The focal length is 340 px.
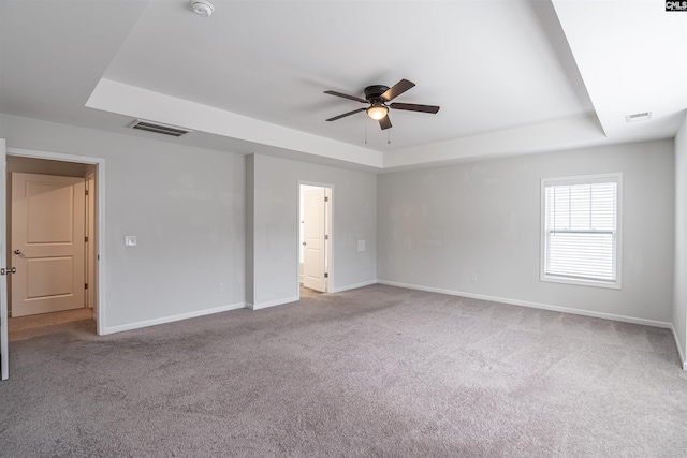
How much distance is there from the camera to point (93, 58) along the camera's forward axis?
2.42 meters

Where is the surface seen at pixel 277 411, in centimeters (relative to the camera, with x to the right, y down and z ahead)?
(-47, 131, 246)

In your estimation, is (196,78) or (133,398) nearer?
(133,398)

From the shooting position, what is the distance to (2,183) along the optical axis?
2955mm

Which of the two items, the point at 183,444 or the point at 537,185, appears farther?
the point at 537,185

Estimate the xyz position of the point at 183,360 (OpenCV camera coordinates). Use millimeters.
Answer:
(-1561, 1284, 3346)

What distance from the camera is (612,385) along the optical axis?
2877mm

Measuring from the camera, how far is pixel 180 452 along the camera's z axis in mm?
2027

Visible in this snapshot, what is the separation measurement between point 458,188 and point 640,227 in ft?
8.54

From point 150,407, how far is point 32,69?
2.64 metres

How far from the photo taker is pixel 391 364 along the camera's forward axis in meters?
3.30

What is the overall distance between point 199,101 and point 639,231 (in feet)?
19.1

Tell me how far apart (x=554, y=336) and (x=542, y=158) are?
2.71 meters

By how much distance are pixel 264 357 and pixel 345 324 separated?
142 centimetres

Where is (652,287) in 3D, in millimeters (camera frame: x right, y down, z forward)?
(4034, 772, 4496)

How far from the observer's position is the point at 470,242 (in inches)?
241

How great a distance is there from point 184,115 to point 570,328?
5.38m

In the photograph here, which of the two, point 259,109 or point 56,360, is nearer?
point 56,360

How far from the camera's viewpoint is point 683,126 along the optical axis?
351 centimetres

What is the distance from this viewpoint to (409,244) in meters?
7.01

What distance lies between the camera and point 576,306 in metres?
5.05

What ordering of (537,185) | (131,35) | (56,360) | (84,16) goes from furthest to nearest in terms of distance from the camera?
(537,185) → (56,360) → (131,35) → (84,16)

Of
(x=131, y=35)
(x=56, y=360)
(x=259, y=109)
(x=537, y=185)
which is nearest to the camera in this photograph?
(x=131, y=35)
